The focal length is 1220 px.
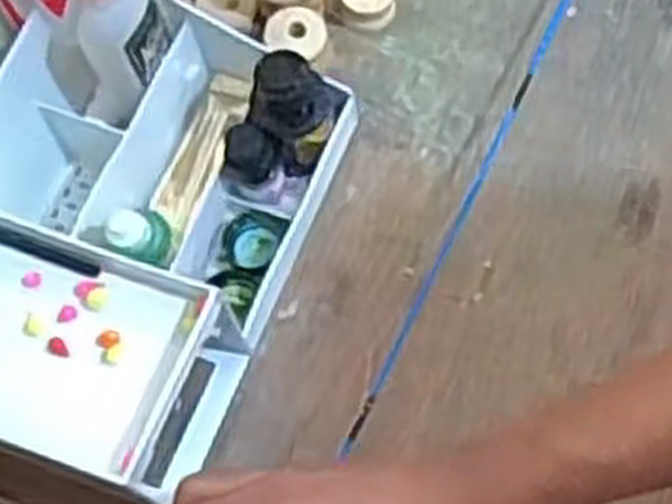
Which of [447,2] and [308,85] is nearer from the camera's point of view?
[308,85]

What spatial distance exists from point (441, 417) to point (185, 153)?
0.20 meters

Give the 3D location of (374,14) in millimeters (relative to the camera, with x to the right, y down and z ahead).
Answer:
(22, -135, 692)

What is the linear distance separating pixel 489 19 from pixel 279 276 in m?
0.19

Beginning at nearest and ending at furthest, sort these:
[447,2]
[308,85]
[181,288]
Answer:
[181,288] → [308,85] → [447,2]

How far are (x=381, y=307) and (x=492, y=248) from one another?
0.214 feet

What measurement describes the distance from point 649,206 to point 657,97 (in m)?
0.07

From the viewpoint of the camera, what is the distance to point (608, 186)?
0.65 meters

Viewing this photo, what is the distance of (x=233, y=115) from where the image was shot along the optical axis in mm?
678

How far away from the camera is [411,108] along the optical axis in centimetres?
68.1

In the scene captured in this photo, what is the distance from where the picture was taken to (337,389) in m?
0.63

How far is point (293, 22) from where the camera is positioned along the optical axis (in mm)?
652

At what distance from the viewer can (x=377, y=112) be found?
0.68m

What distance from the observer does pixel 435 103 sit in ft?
2.23

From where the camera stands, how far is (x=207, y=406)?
0.63 metres

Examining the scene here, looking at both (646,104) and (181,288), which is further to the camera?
(646,104)

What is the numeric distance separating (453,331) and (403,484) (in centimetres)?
17.8

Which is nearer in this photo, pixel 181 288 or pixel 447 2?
pixel 181 288

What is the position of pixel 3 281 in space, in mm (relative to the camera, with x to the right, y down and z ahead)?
(-145, 12, 572)

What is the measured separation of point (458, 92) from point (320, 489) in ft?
0.94

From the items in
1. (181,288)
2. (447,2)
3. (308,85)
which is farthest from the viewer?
(447,2)

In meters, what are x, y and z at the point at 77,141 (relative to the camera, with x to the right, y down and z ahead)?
(-0.135, -0.059, 0.673)

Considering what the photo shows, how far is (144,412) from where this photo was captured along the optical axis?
0.55 meters
